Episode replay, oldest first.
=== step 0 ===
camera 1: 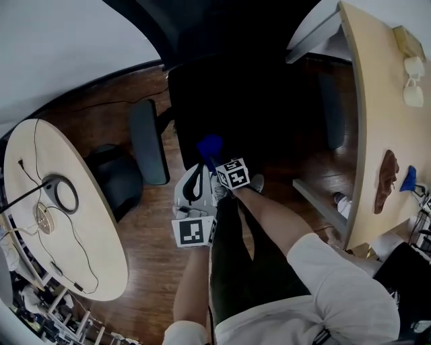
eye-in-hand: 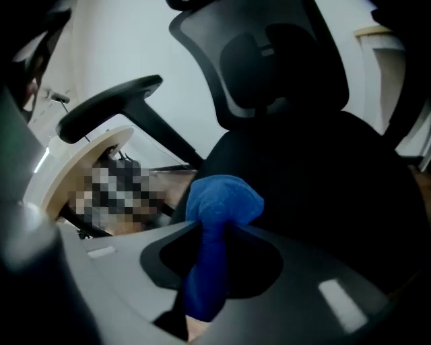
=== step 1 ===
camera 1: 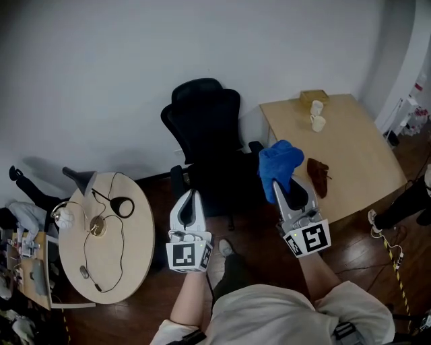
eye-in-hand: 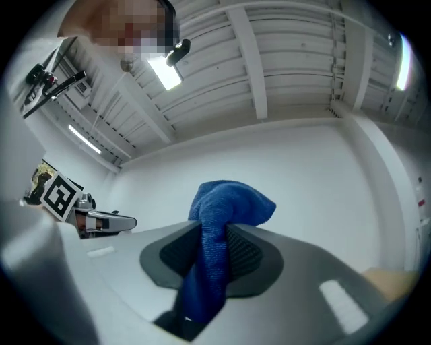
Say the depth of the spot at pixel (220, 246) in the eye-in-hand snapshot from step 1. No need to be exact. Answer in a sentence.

Relative to the camera, the spot at pixel (220, 246) in the eye-in-hand snapshot from step 1 sits at a depth of 90mm.

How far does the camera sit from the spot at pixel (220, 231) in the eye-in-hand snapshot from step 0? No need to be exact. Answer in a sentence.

The camera's distance to the spot at pixel (220, 231) in the eye-in-hand snapshot from step 0 comes out to 95mm.

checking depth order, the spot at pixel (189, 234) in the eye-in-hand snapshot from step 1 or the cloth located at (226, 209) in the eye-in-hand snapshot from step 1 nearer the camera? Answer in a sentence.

The nearer to the camera, of the spot at pixel (189, 234) in the eye-in-hand snapshot from step 1 and the cloth located at (226, 209) in the eye-in-hand snapshot from step 1, is the spot at pixel (189, 234) in the eye-in-hand snapshot from step 1.

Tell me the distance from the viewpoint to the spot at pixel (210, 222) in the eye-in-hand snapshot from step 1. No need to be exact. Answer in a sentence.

The spot at pixel (210, 222) in the eye-in-hand snapshot from step 1 appears at a camera distance of 97mm.

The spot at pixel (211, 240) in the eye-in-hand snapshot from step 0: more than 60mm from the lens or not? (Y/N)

Y

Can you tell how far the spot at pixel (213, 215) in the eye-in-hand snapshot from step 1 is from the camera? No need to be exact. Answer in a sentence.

Seen from the camera, the spot at pixel (213, 215) in the eye-in-hand snapshot from step 1 lies at a depth of 100mm.

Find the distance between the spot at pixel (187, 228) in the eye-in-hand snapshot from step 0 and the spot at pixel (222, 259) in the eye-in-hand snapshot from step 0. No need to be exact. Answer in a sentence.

The vector from the spot at pixel (187, 228) in the eye-in-hand snapshot from step 0 to the spot at pixel (222, 259) in the eye-in-hand snapshot from step 0 has a length of 53mm.

